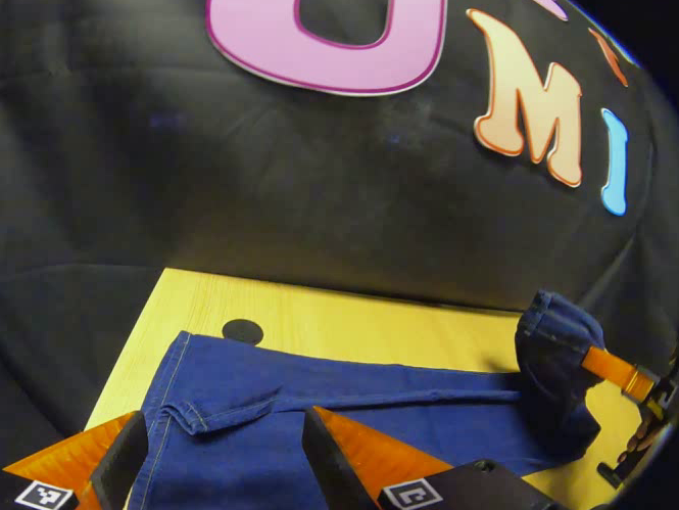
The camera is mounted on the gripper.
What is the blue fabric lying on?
The blue fabric is lying on a light yellow wooden table.
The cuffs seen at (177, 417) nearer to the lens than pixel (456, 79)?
Yes
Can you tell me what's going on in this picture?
Robot grippers with orange fingers are working with a dark blue denim garment on a light wooden table, in front of a black sheet with big colourful letters.
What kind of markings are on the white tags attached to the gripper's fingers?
The tags have black-and-white square patterns, like small coded markers.
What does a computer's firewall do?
It blocks unwanted network traffic.
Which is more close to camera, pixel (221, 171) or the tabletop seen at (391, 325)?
Pixel (221, 171)
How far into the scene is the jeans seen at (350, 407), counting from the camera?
Approximately 0.328 m
